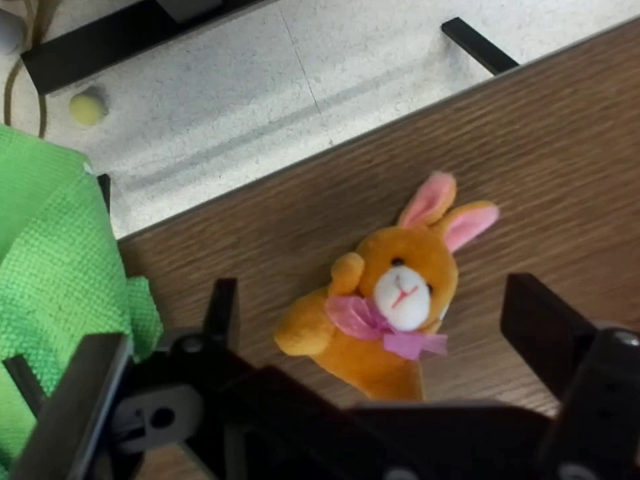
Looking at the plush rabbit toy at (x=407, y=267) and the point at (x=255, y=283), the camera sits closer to the plush rabbit toy at (x=407, y=267).
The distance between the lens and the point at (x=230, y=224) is 19 centimetres.
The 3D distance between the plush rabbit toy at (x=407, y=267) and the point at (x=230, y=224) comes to 7 centimetres.
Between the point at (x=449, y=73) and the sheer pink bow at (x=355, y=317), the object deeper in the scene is the point at (x=449, y=73).
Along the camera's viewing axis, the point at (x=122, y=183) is 86 centimetres out.
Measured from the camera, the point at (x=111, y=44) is 78 centimetres away.
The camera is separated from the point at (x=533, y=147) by 19 centimetres.
